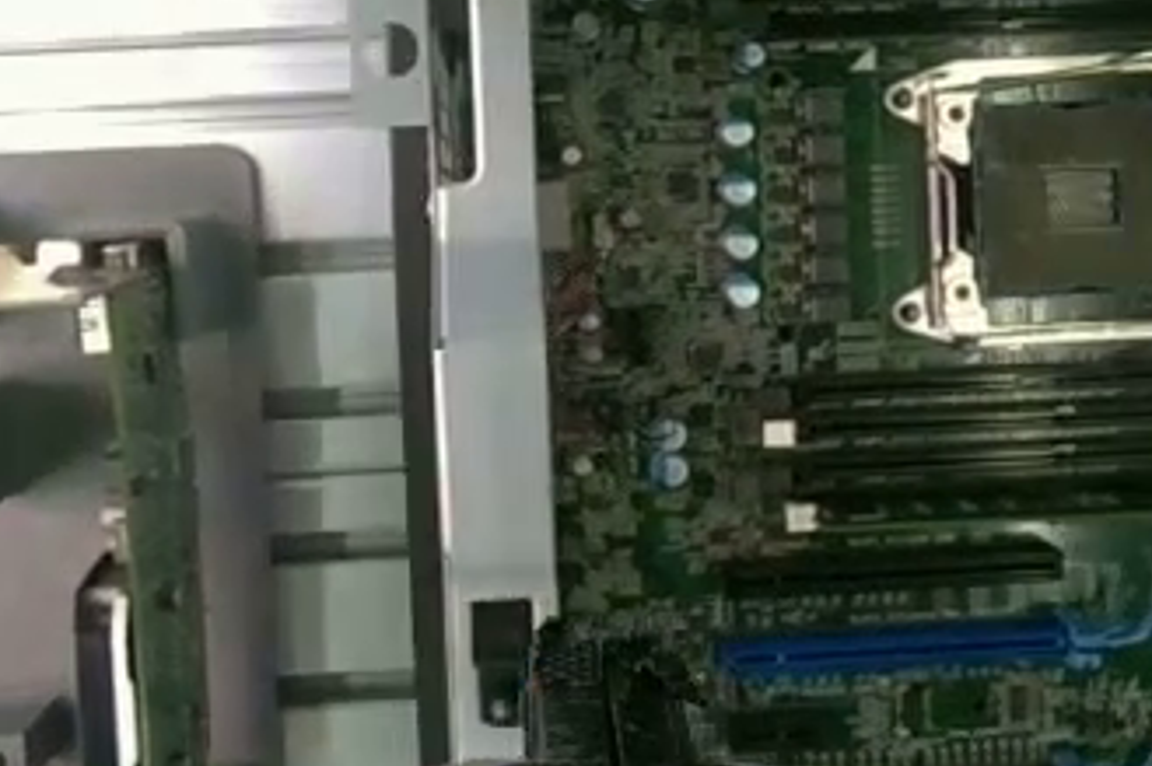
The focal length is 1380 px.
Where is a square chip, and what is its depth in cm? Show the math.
Location: (1080, 155)
Edge pixels: (1081, 78), (1081, 313)
Apparent size = 313 − 78 = 235 px
Physical size ≈ 6.2 cm
Distance = focal length × physical size / apparent size = 1380 × 6.2 / 235 = 36.4 cm
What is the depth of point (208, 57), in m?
0.37
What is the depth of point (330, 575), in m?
0.38
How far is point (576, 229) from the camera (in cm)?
35.8
